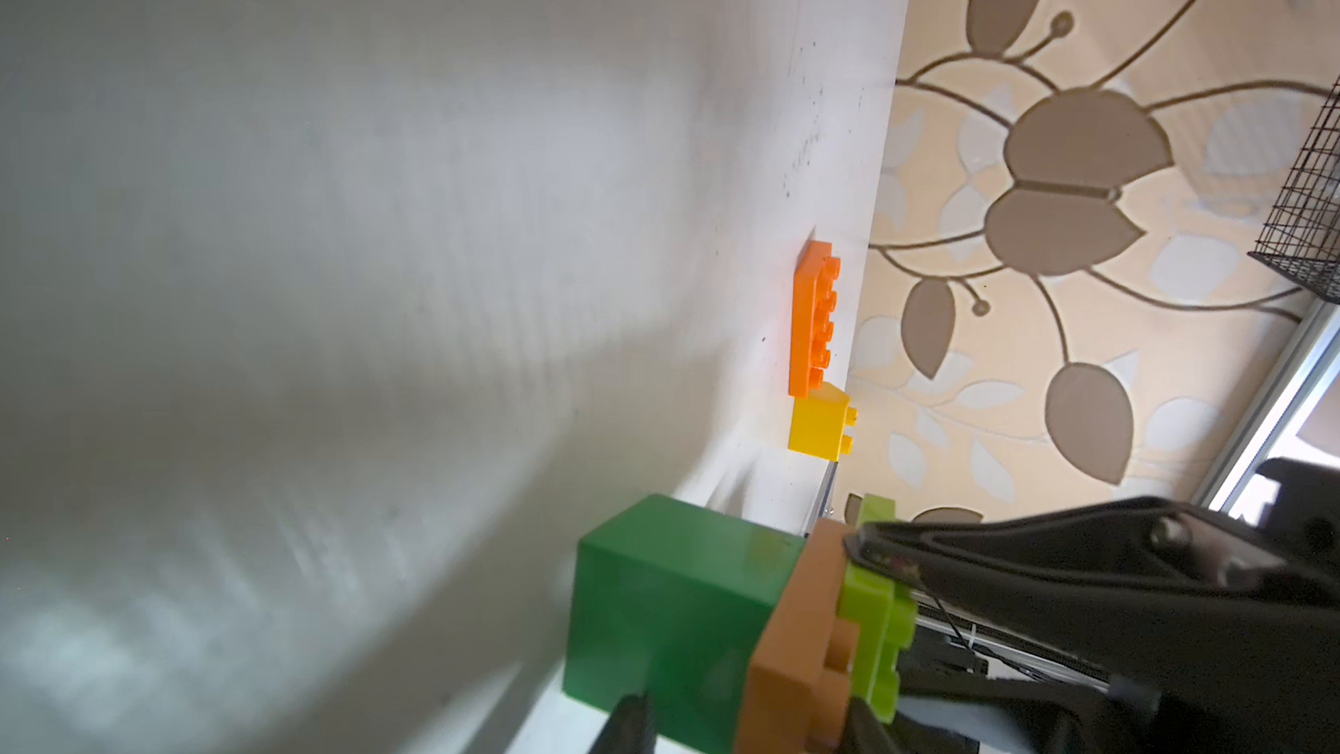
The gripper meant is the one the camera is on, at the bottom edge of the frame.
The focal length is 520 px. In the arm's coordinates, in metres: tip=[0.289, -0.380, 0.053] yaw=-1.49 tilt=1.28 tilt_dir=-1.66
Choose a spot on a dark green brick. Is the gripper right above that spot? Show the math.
Dark green brick: at (668, 602)
Spot straight below the gripper: (697, 708)
Offset right in the image ~ 0.007 m (measured parallel to the ground, though from here the point appears left of the landing spot)
Offset up in the image ~ 0.017 m
Image right, in the arm's axes = (cos(yaw), sin(yaw)) = (cos(-1.49), sin(-1.49)) = (0.081, -0.997)
Image up, in the arm's axes = (-sin(yaw), cos(yaw)) = (0.997, 0.081)
Move = offset right * image right + offset up * image up = 0.007 * (0.081, -0.997) + 0.017 * (0.997, 0.081) = (0.018, -0.006) m
Goal = tip + move = (0.289, -0.380) + (0.018, -0.006) = (0.307, -0.386) m
Length of the move = sqrt(0.018**2 + (-0.006)**2) = 0.019 m
Lined up (within 0.02 m)? 0.019 < 0.02, so yes
